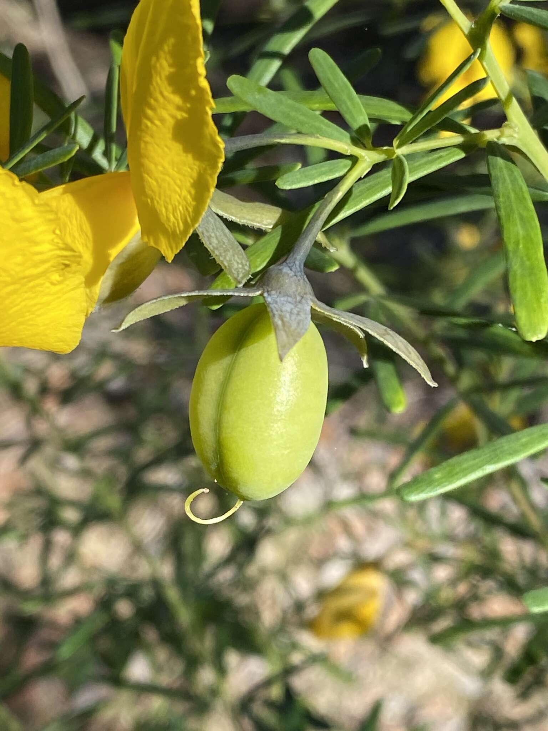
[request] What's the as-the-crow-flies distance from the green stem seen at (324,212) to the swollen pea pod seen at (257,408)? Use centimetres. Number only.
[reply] 1.5
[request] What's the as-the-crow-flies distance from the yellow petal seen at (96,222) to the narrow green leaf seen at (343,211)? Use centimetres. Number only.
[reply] 2.0
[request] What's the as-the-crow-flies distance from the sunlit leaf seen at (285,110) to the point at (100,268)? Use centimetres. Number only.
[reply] 1.9
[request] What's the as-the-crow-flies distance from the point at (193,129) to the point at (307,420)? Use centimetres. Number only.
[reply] 2.2
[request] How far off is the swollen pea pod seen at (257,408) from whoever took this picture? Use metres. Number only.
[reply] 0.073
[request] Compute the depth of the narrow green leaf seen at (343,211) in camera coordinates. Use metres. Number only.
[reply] 0.082
